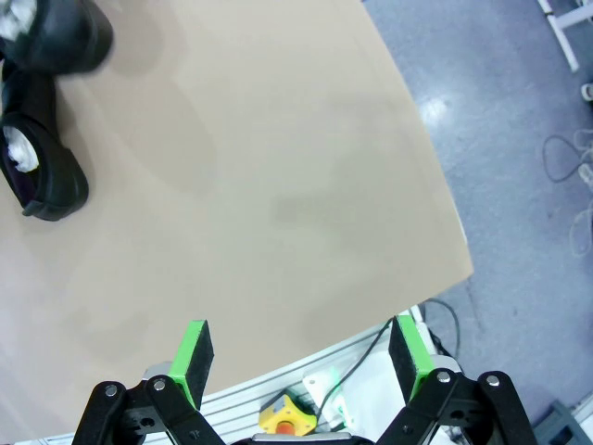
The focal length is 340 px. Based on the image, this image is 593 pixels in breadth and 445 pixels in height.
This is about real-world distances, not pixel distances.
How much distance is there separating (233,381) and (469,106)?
4.464 feet

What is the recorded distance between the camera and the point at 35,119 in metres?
0.280

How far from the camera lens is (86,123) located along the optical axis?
34.9 centimetres

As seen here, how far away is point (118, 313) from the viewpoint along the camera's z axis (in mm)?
397

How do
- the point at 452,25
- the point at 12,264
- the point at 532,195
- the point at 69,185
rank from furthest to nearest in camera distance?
1. the point at 532,195
2. the point at 452,25
3. the point at 12,264
4. the point at 69,185

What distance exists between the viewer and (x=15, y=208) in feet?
1.185

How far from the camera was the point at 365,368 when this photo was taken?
53.8 cm

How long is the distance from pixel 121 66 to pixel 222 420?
632 millimetres

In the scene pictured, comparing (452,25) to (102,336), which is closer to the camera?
(102,336)

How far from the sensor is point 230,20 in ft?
1.106

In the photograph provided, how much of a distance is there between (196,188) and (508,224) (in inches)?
56.70

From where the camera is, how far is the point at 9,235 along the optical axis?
36.8 centimetres

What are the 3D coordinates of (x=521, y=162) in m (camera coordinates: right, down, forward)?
(1.028, -0.308, 1.281)

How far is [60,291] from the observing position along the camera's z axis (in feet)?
1.270

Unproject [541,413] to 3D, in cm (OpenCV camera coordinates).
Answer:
(164.9, 122.8, 158.1)

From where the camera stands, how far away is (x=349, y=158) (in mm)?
375

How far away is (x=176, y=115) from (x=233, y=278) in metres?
0.203

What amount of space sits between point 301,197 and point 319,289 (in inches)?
4.47

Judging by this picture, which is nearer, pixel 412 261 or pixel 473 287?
pixel 412 261

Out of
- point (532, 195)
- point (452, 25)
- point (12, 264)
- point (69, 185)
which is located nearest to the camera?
point (69, 185)

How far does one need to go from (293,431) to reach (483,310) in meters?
1.248

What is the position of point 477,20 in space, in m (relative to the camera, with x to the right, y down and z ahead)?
(0.826, -0.952, 1.164)

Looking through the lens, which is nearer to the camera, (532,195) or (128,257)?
(128,257)
